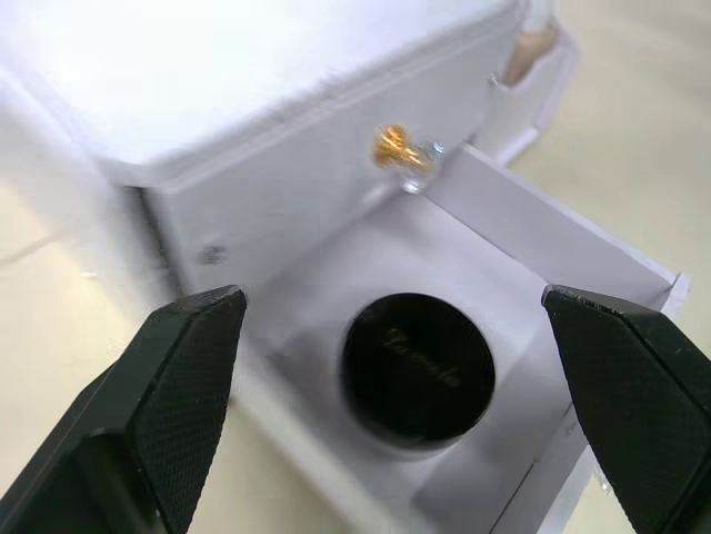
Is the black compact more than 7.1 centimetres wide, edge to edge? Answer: no
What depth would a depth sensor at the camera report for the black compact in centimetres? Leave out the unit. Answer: 14.2
